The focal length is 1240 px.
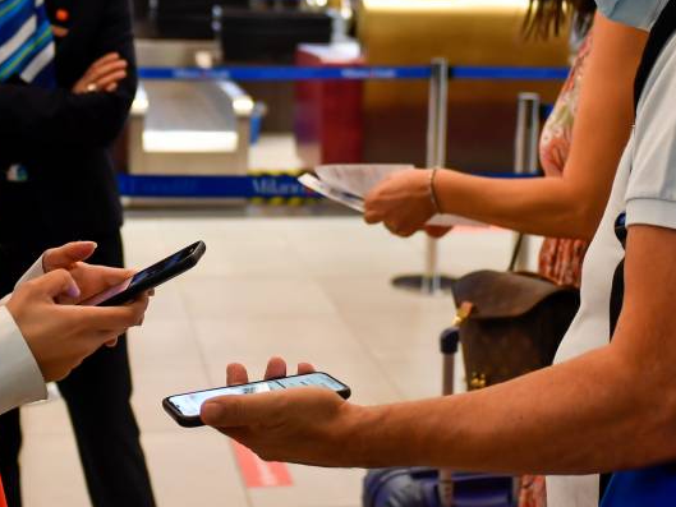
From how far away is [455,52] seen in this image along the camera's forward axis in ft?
28.4

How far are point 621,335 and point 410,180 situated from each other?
3.92 feet

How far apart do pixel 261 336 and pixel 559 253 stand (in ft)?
10.5

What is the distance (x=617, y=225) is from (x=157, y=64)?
10.4 meters

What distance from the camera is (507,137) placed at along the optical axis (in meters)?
9.07

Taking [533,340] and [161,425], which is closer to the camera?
[533,340]

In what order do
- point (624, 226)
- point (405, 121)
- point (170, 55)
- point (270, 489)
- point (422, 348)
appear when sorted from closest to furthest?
1. point (624, 226)
2. point (270, 489)
3. point (422, 348)
4. point (405, 121)
5. point (170, 55)

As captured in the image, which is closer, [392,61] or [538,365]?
[538,365]

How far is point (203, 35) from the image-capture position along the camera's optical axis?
1153 cm

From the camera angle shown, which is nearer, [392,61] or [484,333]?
[484,333]

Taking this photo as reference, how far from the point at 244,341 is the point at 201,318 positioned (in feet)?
1.32

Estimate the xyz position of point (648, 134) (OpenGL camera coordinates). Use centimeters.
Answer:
(28, 11, -112)

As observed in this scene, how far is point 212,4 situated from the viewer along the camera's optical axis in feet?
38.8

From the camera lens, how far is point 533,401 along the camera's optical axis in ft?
3.75

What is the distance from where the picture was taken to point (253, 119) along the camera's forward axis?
1110 centimetres

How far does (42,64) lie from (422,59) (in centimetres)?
603

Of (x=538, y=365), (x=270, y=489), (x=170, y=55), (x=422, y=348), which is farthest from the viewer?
(x=170, y=55)

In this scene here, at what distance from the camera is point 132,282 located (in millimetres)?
1343

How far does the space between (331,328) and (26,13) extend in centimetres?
298

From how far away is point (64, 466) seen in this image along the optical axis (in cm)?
400

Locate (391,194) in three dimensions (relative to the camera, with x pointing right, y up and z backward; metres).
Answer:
(0.10, 0.11, -2.28)

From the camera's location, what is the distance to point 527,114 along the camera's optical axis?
6.28 metres

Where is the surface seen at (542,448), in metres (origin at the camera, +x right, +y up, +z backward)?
(0.18, -0.18, -1.14)
